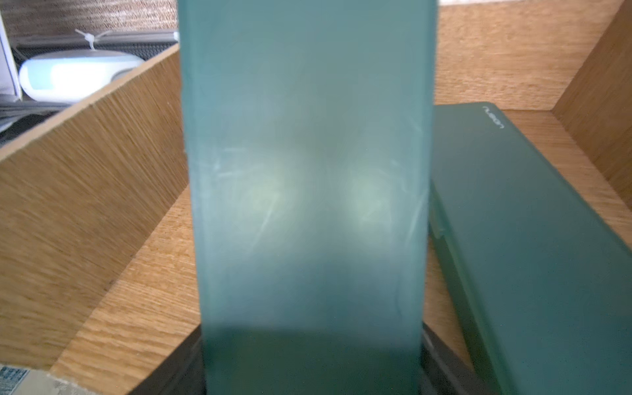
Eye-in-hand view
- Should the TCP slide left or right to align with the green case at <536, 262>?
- To grasp the green case at <536, 262>, the jaws have to slide right.
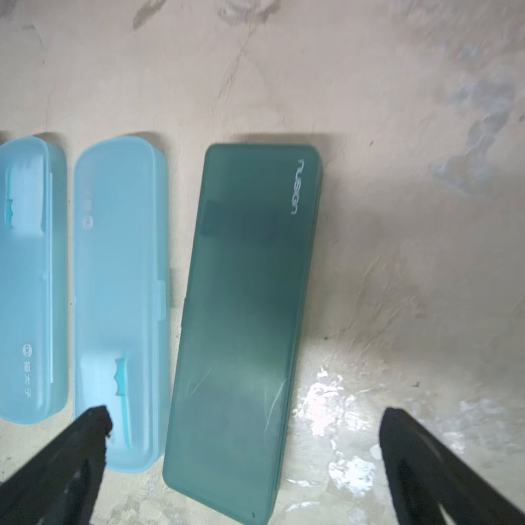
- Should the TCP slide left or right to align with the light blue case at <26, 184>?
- To grasp the light blue case at <26, 184>, the jaws have to slide left.
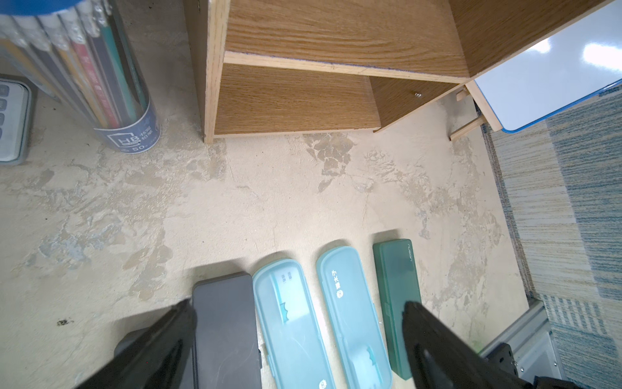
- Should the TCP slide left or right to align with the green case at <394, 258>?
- To grasp the green case at <394, 258>, the jaws have to slide right.
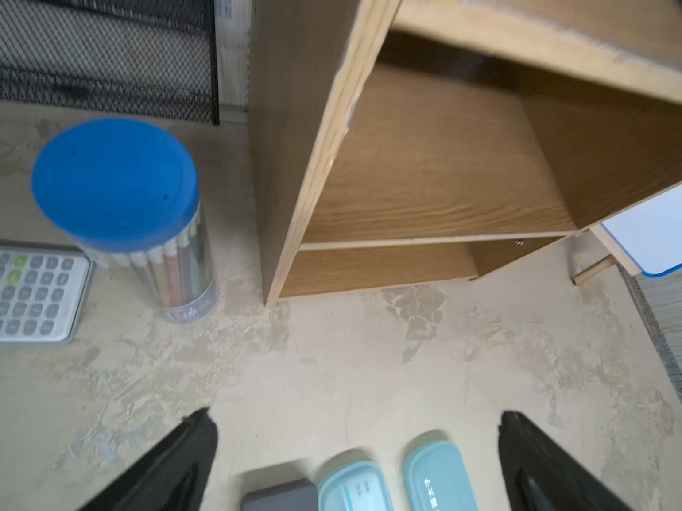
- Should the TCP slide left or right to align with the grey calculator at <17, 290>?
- To grasp the grey calculator at <17, 290>, the jaws have to slide left.
